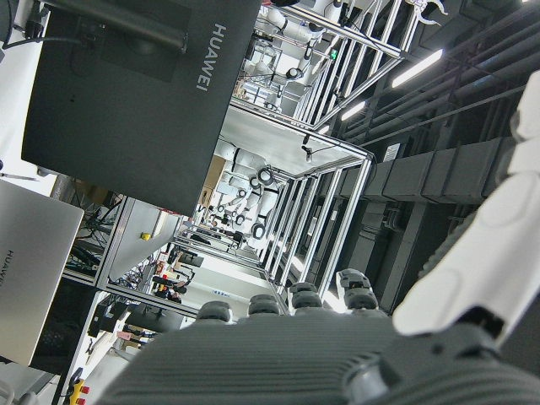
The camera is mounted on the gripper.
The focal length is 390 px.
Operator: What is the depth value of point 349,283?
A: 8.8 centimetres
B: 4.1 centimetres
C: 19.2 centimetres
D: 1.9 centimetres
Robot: C
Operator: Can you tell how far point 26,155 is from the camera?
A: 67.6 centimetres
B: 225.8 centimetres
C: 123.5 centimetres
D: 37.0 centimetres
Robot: A
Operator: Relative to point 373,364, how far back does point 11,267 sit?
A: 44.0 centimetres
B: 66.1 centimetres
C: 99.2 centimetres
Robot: B
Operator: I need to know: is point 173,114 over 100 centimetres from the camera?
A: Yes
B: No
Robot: B
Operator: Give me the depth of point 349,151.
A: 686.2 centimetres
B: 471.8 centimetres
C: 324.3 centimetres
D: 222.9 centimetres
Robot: D
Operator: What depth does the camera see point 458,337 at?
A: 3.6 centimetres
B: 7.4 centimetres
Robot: B
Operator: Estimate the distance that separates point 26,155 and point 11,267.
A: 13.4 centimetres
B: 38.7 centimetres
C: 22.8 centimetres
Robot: C
